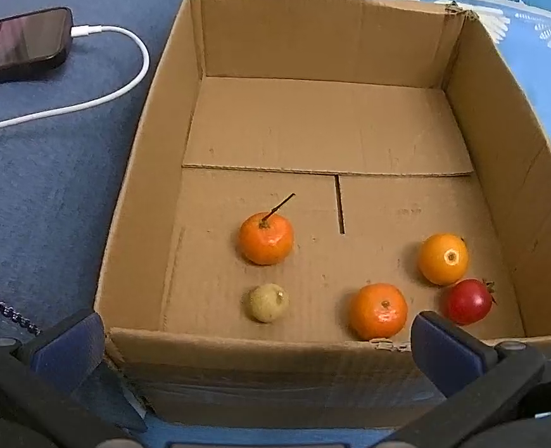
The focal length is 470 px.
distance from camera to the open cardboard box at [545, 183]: 29 cm
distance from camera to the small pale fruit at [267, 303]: 31 cm
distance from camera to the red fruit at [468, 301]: 30 cm
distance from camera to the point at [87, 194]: 29 cm
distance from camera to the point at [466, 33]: 41 cm
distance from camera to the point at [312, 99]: 46 cm
